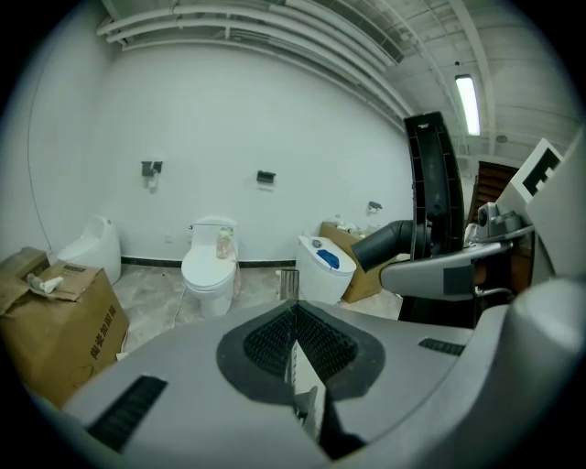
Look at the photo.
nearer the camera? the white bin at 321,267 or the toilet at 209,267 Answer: The toilet
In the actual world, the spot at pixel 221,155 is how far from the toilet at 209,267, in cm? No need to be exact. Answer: 100 cm
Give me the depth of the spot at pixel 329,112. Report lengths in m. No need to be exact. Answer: 1.29 m
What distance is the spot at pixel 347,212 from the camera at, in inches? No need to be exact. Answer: 73 in
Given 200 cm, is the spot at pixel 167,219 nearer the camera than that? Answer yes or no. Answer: Yes
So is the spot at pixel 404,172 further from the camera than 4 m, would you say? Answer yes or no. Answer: No
